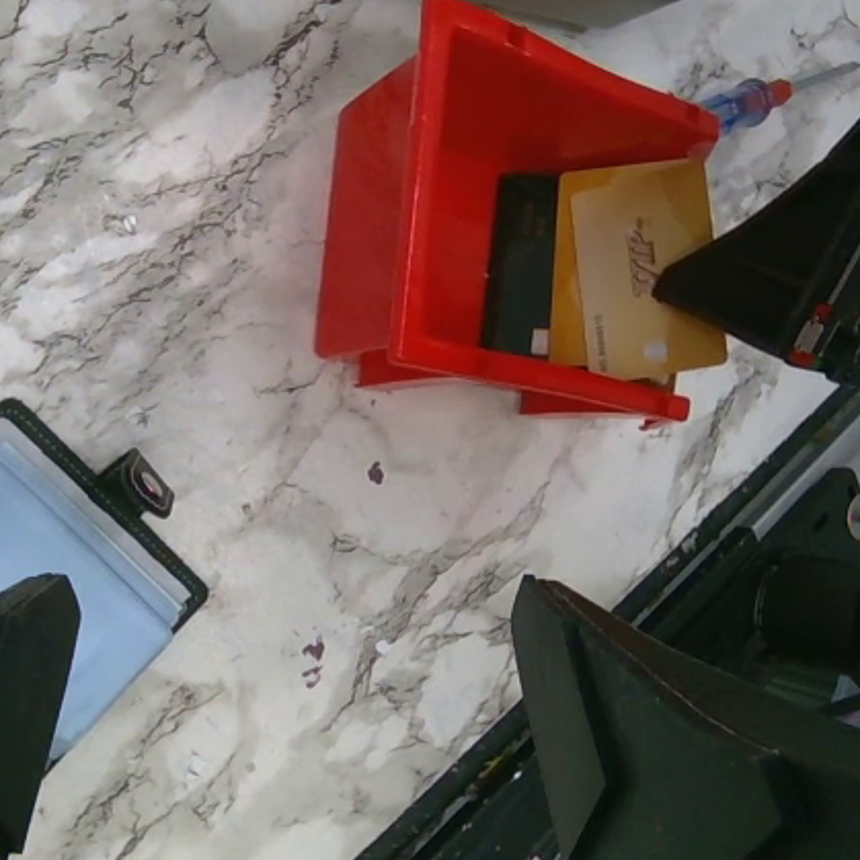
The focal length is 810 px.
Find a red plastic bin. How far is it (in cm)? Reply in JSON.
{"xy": [489, 101], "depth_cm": 30.0}
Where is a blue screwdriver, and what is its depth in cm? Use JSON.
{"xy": [739, 107], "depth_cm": 41.1}
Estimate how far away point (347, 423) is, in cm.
33.8
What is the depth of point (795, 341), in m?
0.253
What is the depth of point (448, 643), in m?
0.372
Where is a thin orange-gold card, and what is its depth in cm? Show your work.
Location: (639, 214)
Edge pixels: (629, 167), (656, 379)
Span in the image = √((656 − 629)² + (379 − 167)²) = 214 px
Physical span ≈ 9.0 cm
Distance = focal length × physical span ÷ span in the image = 810 × 9.0 ÷ 214 = 34.1 cm
